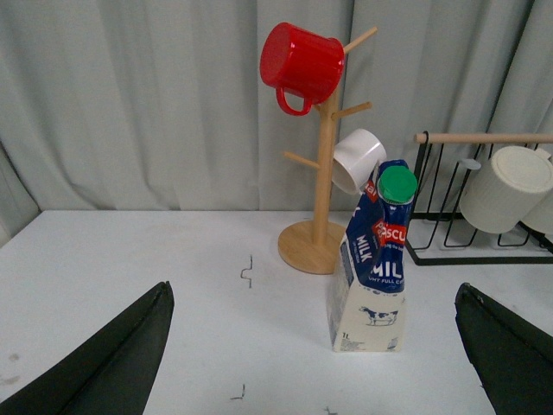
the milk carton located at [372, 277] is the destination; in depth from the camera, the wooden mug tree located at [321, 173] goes closer
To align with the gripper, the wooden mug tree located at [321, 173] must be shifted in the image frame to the left.
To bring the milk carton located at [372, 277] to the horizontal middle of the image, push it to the left.
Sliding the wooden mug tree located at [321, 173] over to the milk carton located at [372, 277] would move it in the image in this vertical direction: down.
